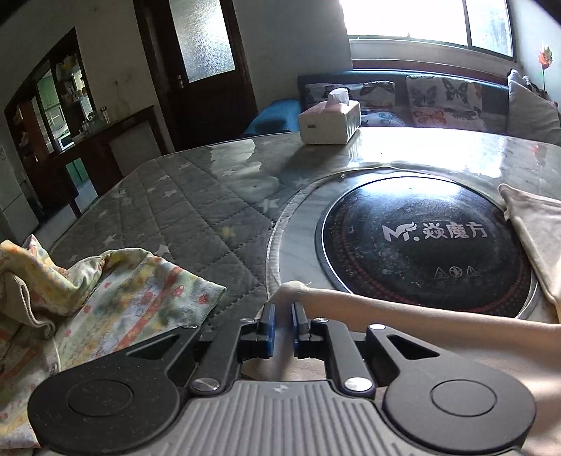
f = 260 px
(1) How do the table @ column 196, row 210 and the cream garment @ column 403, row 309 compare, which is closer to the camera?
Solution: the cream garment
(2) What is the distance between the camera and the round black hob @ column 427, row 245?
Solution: 8.1 inches
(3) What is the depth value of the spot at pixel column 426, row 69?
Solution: 59.9 inches
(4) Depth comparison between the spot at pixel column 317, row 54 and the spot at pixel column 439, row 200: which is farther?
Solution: the spot at pixel column 317, row 54
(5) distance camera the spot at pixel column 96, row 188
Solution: 97.0 inches
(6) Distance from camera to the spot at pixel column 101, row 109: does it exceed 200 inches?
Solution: no
